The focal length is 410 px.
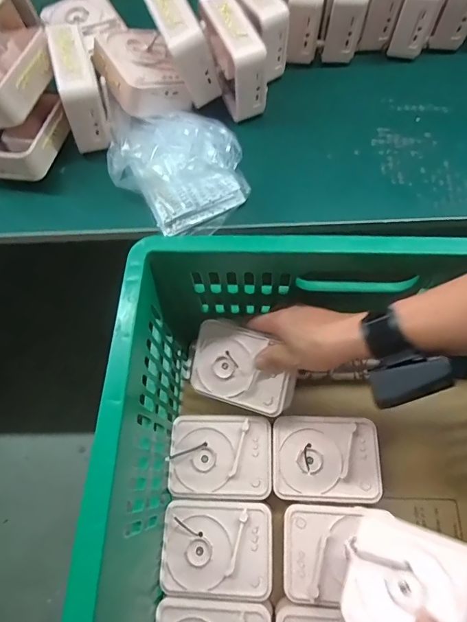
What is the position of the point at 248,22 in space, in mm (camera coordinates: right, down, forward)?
(17, -337, 481)

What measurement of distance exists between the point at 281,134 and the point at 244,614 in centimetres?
57.0

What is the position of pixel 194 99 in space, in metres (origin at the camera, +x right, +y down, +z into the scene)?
(-0.050, -0.274, 0.532)

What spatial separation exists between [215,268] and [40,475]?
3.101 feet

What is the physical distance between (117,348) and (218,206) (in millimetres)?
223

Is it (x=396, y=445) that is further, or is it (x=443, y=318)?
(x=396, y=445)

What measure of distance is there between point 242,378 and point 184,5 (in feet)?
1.461

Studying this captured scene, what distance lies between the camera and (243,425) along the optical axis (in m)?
0.510

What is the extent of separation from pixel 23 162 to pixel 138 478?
38.1 centimetres

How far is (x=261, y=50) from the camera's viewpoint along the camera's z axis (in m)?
0.469

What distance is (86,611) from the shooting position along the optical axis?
0.295m

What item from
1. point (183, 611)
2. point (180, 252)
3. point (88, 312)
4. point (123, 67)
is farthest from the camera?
point (88, 312)

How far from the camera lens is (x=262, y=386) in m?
0.497

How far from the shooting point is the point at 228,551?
46.7 cm

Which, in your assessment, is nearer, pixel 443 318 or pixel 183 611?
pixel 443 318

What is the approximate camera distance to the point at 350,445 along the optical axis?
49.6cm

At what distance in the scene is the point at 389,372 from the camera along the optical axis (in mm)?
371

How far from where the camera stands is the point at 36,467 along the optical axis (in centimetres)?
109.0

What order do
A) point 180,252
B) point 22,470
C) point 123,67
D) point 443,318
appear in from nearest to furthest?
point 443,318
point 180,252
point 123,67
point 22,470

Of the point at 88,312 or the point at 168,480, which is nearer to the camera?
the point at 168,480

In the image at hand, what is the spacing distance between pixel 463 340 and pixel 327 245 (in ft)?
0.477

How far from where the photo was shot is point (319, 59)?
1.918 ft

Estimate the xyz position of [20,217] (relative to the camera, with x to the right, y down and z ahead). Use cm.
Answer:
(-26.9, -11.8, 51.8)
